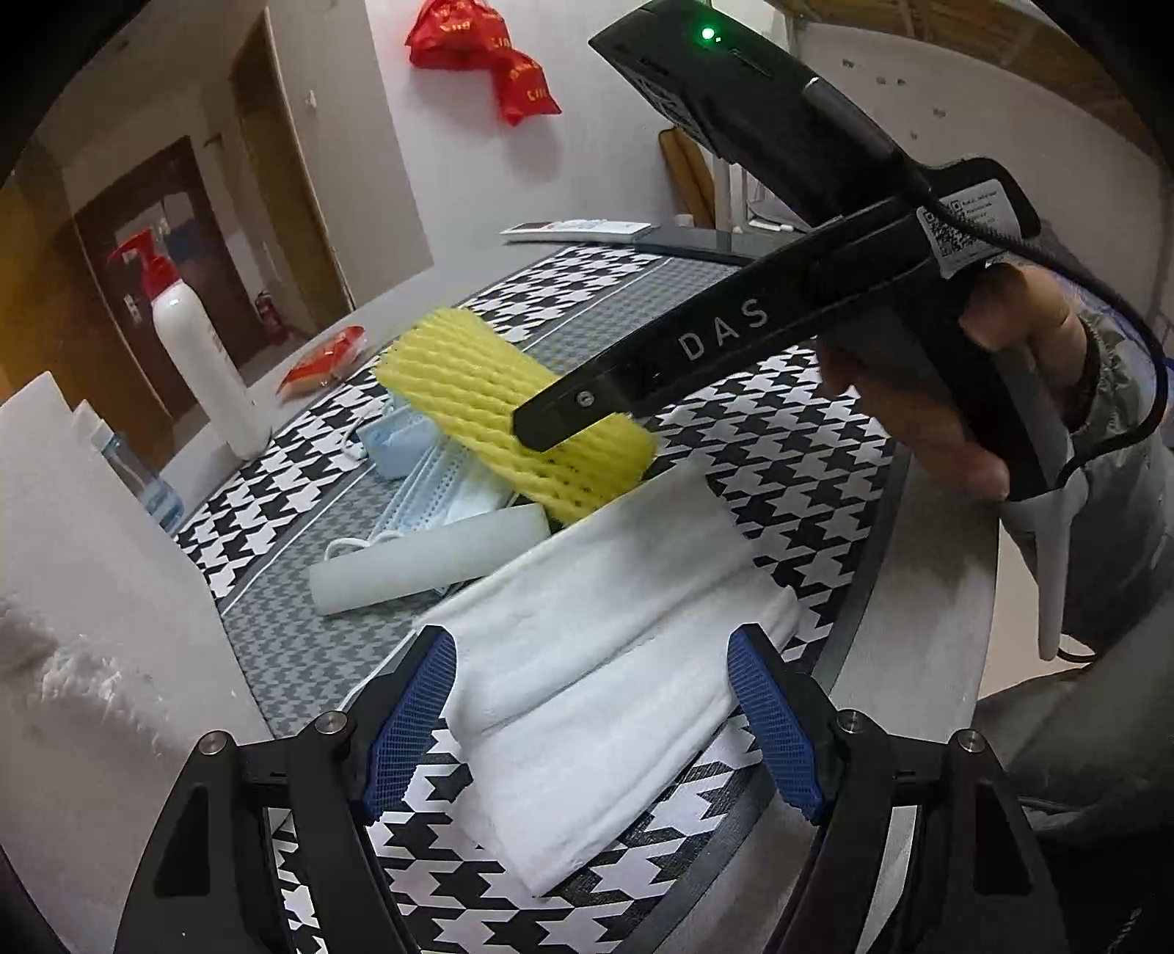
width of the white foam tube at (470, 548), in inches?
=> 0.9 inches
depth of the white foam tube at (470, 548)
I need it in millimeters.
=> 162 millimeters
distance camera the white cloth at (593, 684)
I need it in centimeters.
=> 12.8 centimeters
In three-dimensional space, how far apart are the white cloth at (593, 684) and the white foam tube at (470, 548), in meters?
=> 0.068 meters
